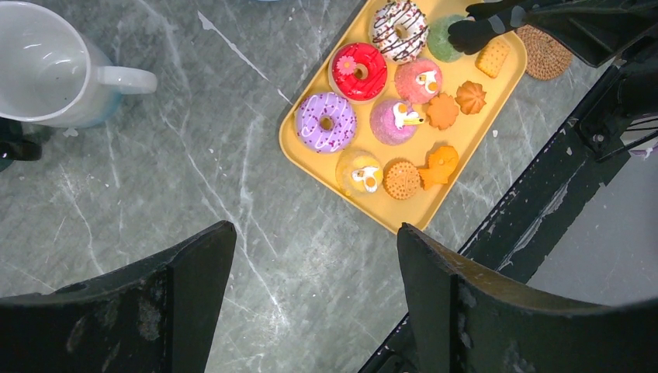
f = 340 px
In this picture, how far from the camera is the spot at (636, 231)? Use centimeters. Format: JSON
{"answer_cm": 53.3}
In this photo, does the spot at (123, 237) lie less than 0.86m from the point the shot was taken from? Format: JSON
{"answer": true}
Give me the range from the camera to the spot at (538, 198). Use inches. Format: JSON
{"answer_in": 18.9}
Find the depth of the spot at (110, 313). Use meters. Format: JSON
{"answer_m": 0.065}
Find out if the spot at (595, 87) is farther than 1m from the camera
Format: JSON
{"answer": false}
